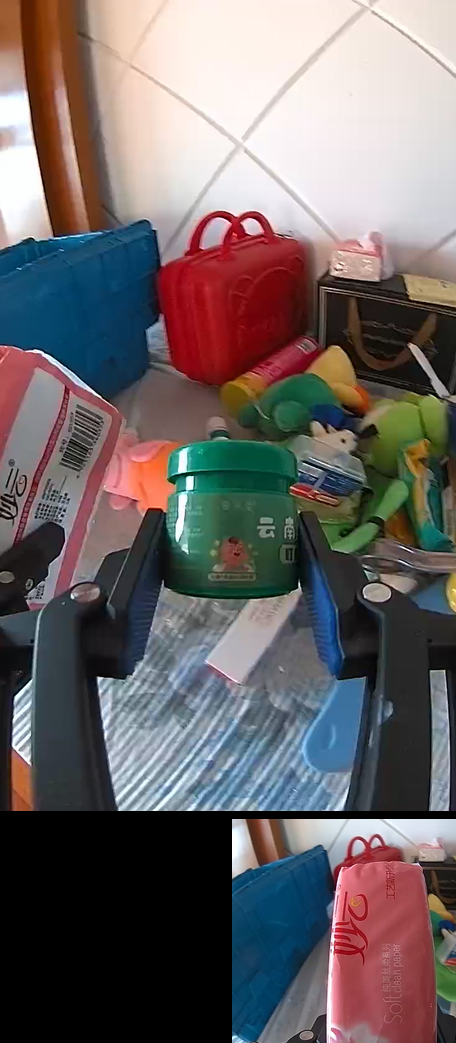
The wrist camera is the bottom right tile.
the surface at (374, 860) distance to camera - 54 cm.
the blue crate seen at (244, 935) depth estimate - 34 cm.
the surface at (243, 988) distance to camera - 33 cm.
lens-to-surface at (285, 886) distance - 44 cm.
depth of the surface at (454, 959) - 32 cm.
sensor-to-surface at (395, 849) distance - 65 cm.
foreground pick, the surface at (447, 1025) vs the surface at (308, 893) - The surface at (447, 1025).
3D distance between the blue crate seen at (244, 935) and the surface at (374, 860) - 40 cm.
